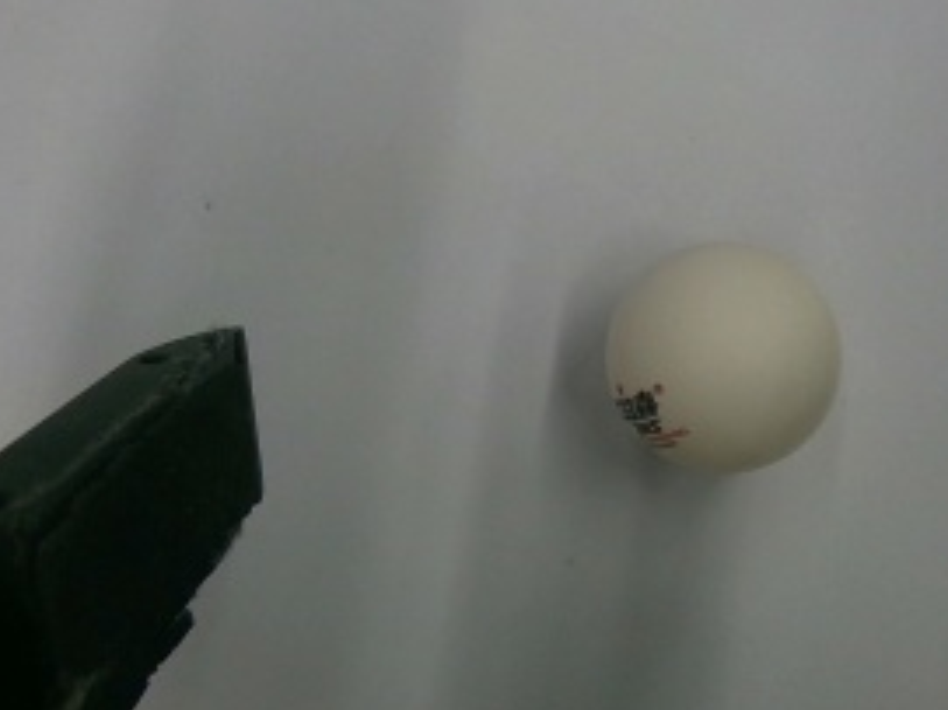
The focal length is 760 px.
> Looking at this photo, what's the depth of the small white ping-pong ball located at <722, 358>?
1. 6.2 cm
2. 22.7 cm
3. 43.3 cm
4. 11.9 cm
4
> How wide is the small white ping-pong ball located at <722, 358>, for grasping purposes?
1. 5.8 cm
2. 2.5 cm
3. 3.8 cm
3
